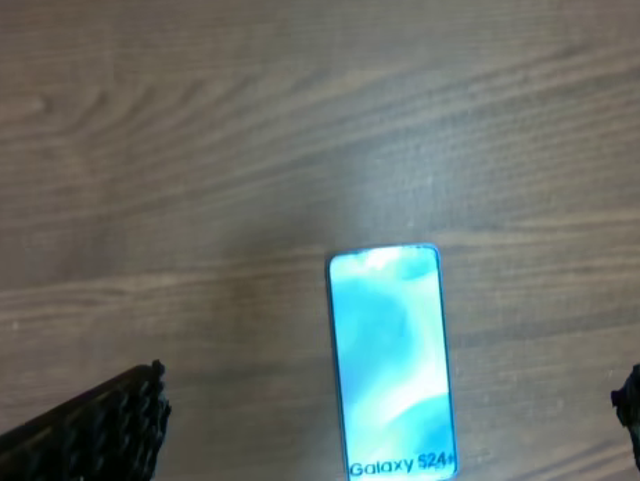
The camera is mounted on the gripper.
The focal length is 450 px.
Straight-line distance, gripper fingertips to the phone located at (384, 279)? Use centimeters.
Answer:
about 20.6 centimeters
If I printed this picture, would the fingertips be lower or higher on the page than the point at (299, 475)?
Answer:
higher
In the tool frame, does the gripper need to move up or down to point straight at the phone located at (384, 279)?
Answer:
down
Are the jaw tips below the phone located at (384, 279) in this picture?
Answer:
yes
